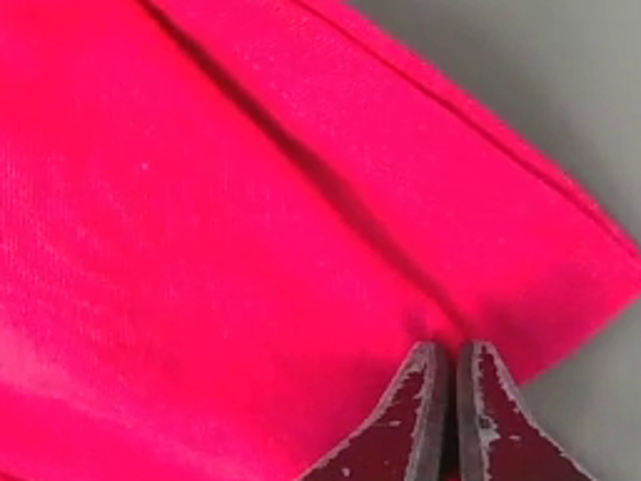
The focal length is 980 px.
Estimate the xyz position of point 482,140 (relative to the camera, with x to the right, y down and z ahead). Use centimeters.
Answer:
(2.2, -1.4, 13.1)

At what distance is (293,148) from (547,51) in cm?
3.8

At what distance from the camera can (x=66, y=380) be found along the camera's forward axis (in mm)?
144

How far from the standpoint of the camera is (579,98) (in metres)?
0.14

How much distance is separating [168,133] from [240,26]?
0.058ft

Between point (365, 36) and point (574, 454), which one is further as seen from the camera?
point (574, 454)

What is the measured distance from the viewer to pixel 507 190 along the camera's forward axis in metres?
0.13

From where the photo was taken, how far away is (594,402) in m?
0.15

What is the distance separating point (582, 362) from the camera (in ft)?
0.49

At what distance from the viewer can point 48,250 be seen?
141 millimetres

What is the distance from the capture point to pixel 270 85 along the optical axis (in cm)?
13.2

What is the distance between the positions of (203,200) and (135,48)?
22 mm

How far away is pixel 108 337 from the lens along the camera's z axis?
14.3 cm

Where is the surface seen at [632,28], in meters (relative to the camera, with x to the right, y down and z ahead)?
(0.044, -0.030, 0.133)

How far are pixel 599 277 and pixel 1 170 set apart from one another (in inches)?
3.30

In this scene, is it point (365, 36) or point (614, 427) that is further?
point (614, 427)

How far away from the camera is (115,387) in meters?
0.14

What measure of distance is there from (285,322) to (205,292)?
0.47 inches

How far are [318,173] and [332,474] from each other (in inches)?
2.04

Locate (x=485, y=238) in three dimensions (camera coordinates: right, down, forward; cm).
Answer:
(2.3, 0.0, 13.5)
